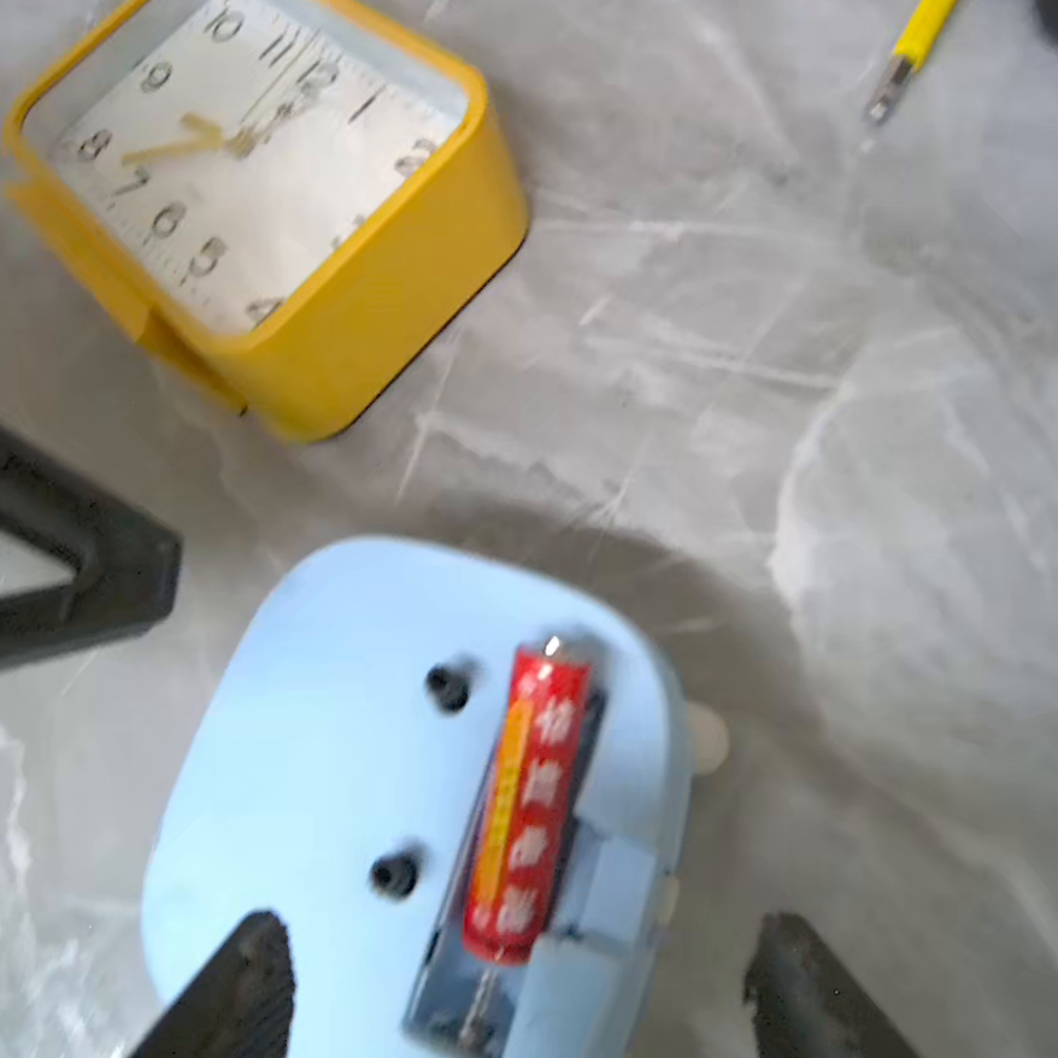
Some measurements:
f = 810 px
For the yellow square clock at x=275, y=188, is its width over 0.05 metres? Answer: yes
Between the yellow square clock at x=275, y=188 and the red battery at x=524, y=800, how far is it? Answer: That's roughly 0.173 metres.
